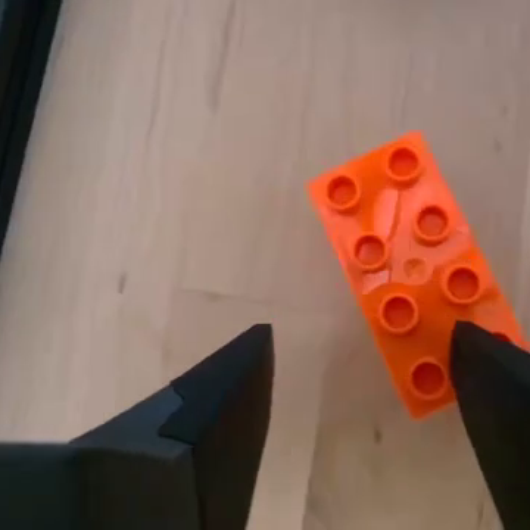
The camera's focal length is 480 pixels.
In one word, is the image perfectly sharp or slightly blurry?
Blurry

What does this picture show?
An orange toy building brick with round studs lies on a light wooden surface between the dark fingers of a gripper.

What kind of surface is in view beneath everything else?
Light-coloured wood

how should the end effector move to reach the orange block @ column 421, row 276, relative to itself
(Unit: meters) Leave out the unit. Count left and down and forward as positive.
-0.013, -0.017, 0.005

